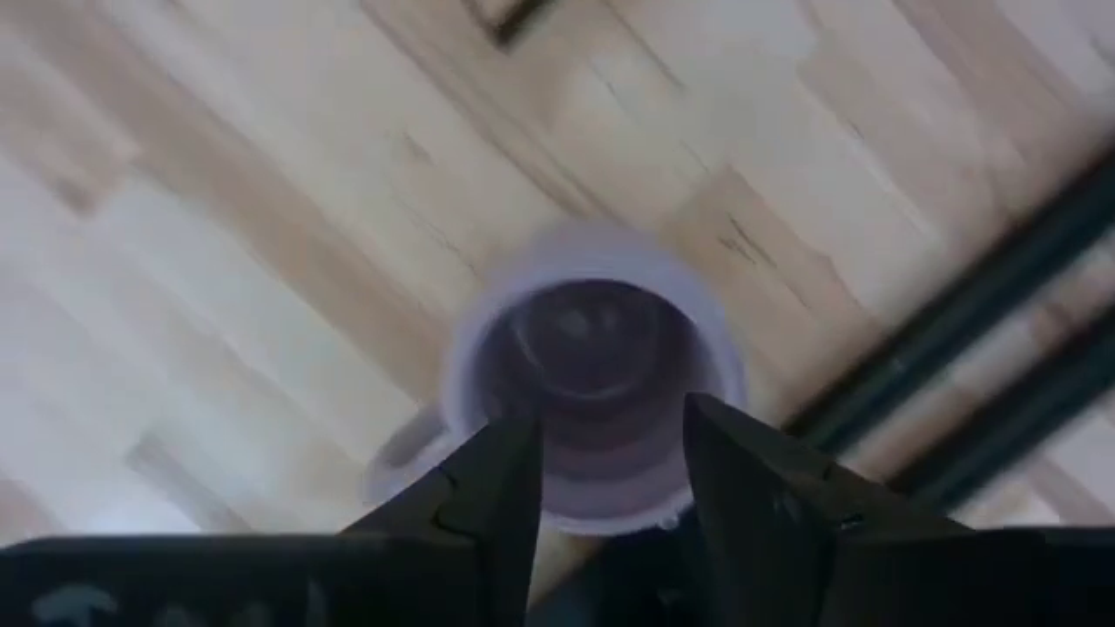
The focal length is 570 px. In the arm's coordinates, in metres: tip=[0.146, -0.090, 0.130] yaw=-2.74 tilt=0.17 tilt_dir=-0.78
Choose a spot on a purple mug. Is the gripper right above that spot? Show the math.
Purple mug: pixel (594, 337)
Where the gripper would land: (605, 300)
Error right in the picture ≈ -0.003 m
Error up in the picture ≈ -0.015 m
Picture right, in the arm's axes = (cos(yaw), sin(yaw)) = (cos(-2.74), sin(-2.74)) = (-0.920, -0.391)
Picture up, in the arm's axes = (-sin(yaw), cos(yaw)) = (0.391, -0.920)
Move = error right × picture right + error up × picture up = -0.003 × (-0.920, -0.391) + (-0.015) × (0.391, -0.920) = (-0.003, 0.015) m
Target = tip + move = (0.146, -0.090) + (-0.003, 0.015) = (0.143, -0.075) m
Distance to move = √((-0.003)² + 0.015²) = 0.015 m
Lined up (within 0.02 m)? 0.015 < 0.02, so yes
